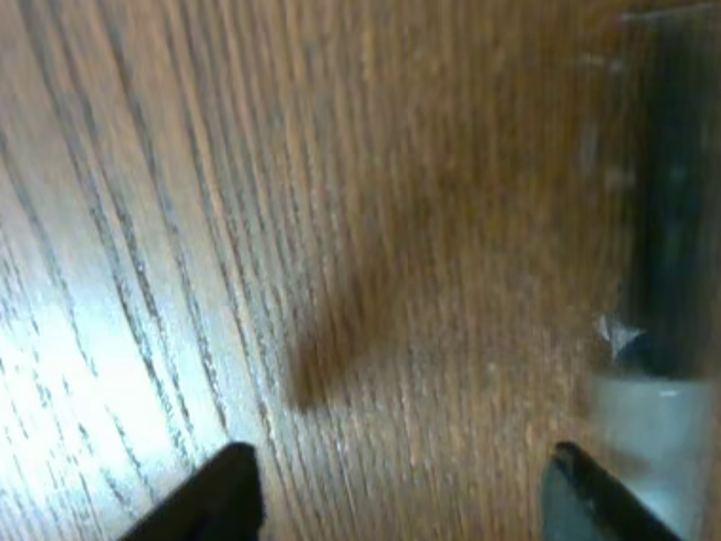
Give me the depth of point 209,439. 11.6 centimeters
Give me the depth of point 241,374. 10.9 centimeters
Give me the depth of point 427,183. 9.2 centimeters
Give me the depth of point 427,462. 11.4 centimeters
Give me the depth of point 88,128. 9.4 centimeters
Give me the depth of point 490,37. 8.3 centimeters
